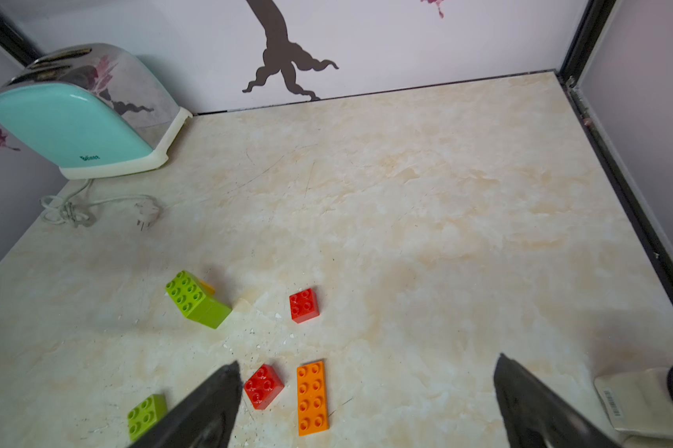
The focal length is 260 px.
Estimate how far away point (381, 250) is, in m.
0.391
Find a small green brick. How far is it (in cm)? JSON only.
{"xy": [148, 411], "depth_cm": 31.5}
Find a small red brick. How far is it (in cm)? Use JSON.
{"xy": [264, 385], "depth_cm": 30.3}
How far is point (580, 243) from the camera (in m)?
0.344
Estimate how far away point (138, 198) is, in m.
0.556
